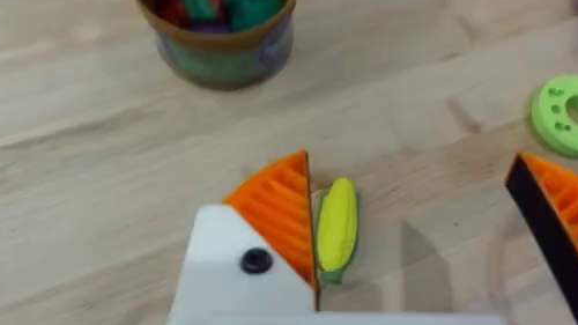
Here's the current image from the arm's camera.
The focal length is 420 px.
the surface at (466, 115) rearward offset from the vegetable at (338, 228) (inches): 3.7
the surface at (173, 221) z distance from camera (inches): 15.4
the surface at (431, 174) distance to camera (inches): 16.6
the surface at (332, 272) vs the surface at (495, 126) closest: surface at (332, 272)
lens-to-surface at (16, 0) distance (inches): 19.9
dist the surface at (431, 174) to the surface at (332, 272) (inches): 6.1
